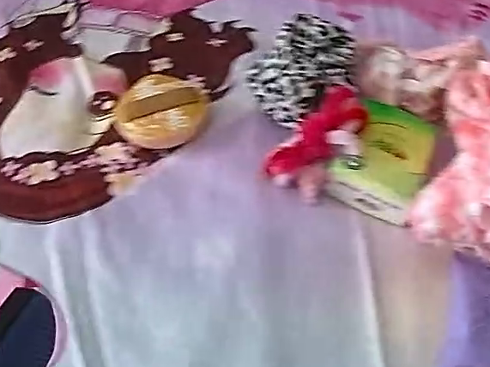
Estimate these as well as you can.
After rotating this photo by 180 degrees, is the round yellow compact to the left or right of the black-white scrunchie?
[1] left [2] right
2
A curtain drawn across the picture starting from the left side would cover which first, the red bow or the round yellow compact?
[1] the round yellow compact [2] the red bow
1
Splitting the image down the middle, would the right piece hold less or more of the red bow than the left piece?
[1] less [2] more
2
Between the green box at (382,158) and the image centre, which has the smaller pixel x-coordinate, the object or the centre?
[1] the object [2] the centre
2
